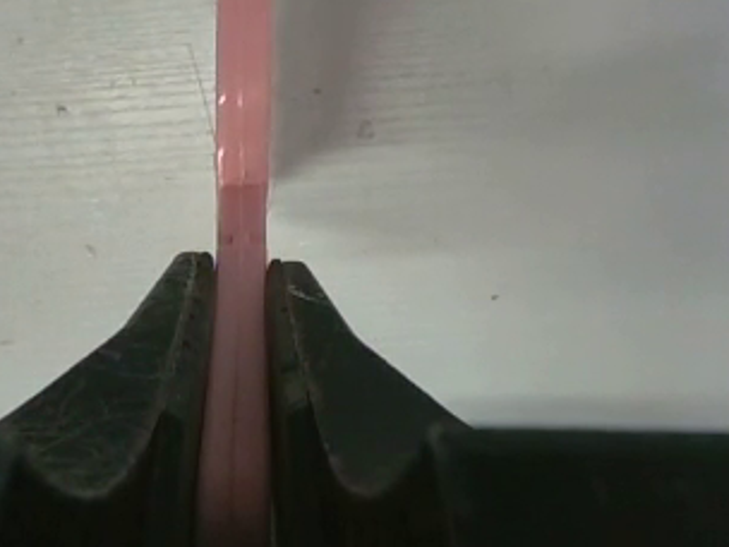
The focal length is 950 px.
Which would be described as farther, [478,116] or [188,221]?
[188,221]

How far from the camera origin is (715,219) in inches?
11.98

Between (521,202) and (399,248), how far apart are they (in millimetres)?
42

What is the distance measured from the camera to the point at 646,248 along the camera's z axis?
31.1 centimetres

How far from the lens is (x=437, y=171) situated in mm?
304

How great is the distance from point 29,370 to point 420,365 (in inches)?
5.85

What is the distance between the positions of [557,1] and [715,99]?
5.5 centimetres

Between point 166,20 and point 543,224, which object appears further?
point 543,224

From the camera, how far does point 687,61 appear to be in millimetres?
281

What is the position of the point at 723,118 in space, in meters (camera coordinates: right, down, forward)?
(0.106, -0.046, 0.289)

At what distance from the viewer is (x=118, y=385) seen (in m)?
0.090

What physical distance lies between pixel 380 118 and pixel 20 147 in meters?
0.124

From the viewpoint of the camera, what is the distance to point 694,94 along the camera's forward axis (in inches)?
11.26

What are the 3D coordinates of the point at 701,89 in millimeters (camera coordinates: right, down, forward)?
(98, -54, 285)

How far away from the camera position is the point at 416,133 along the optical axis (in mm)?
298

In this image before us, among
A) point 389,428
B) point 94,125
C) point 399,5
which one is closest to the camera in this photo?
point 389,428

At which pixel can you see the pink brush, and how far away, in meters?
(245, 22), 0.157 meters

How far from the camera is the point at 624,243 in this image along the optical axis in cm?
31.1
